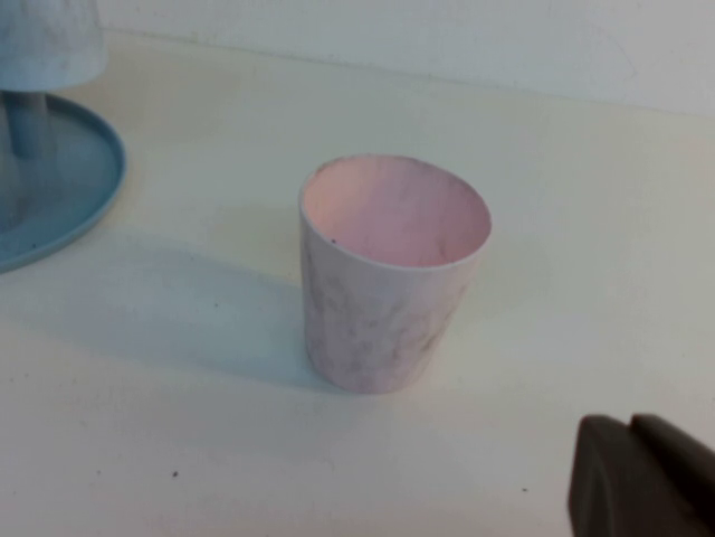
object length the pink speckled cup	106 millimetres
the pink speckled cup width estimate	68 millimetres
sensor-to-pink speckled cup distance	322 millimetres
